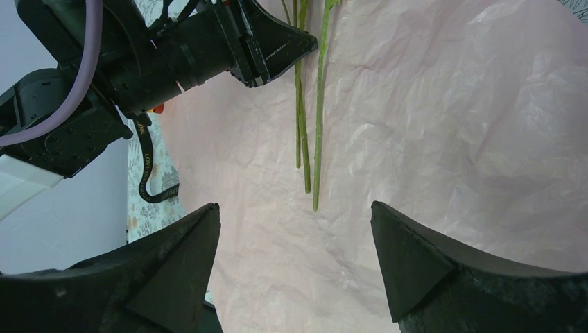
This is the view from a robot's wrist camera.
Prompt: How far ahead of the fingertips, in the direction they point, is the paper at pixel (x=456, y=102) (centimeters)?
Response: approximately 11.7 centimeters

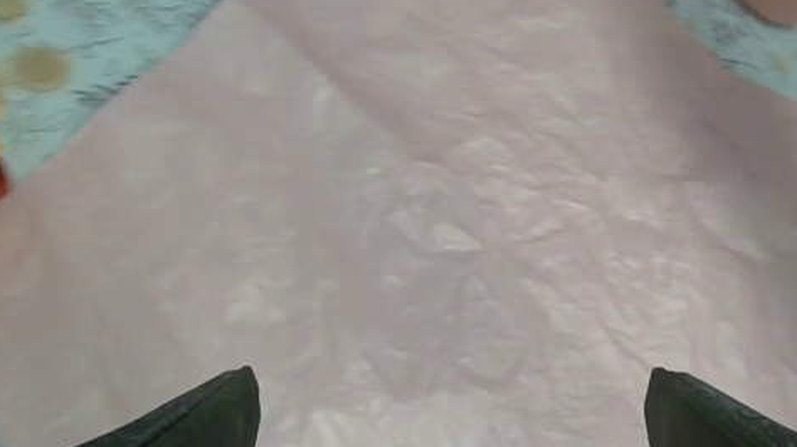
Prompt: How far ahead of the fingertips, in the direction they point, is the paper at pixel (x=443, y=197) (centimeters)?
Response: approximately 25.9 centimeters

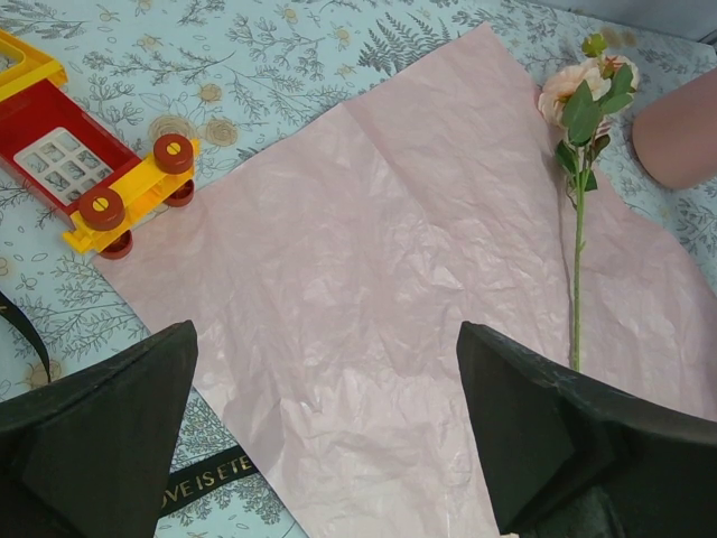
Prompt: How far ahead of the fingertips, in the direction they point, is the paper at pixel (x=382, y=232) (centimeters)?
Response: approximately 23.6 centimeters

